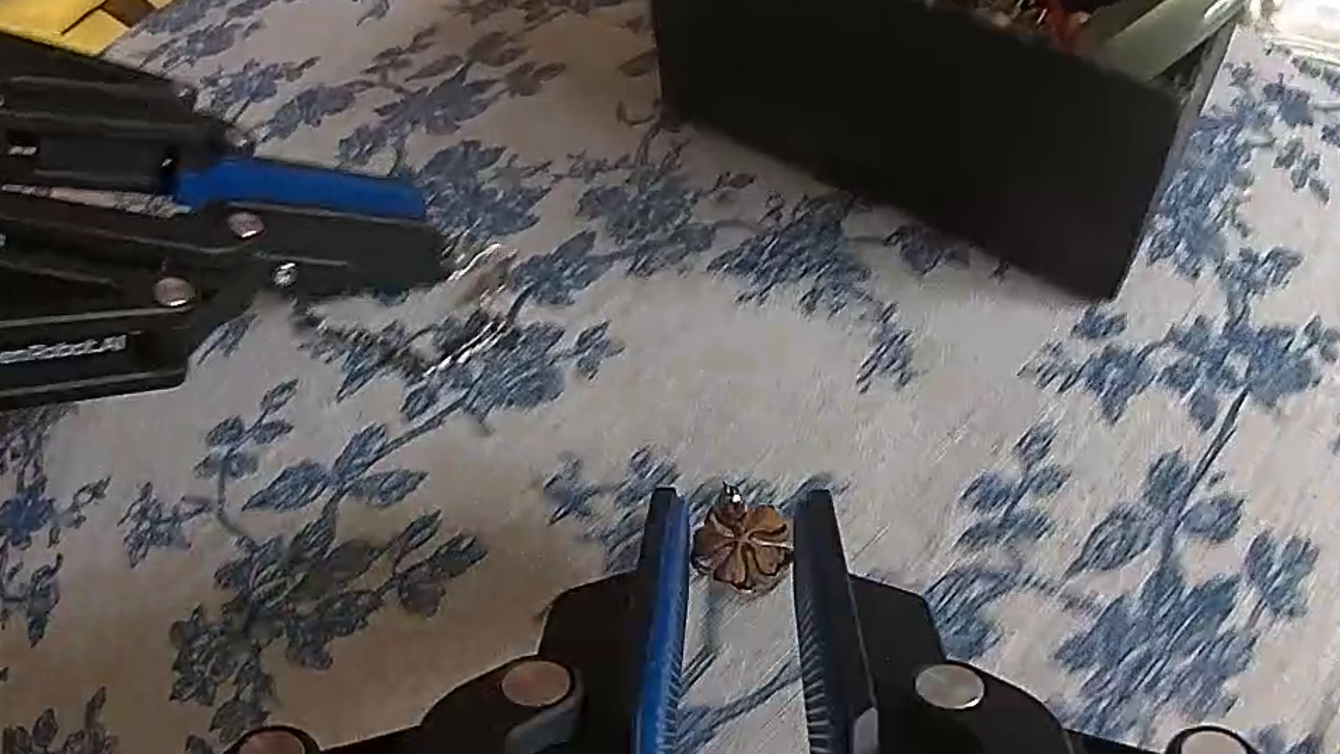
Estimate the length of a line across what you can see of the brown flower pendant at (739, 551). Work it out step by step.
Physical size ≈ 1.6 cm
Endpoints: (722, 587), (762, 504)
Apparent size = √((762 - 722)² + (587 - 504)²) = 92 px
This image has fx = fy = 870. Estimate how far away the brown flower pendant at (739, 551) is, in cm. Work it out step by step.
Depth = focal length × physical size / apparent size = 870 × 1.6 / 92 = 15.1 cm
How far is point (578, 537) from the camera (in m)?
0.149
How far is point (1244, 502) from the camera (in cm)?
14.3
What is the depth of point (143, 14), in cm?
50.8
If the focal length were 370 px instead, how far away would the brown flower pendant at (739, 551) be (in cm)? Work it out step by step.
Depth = focal length × physical size / apparent size = 370 × 1.6 / 92 = 6.4 cm
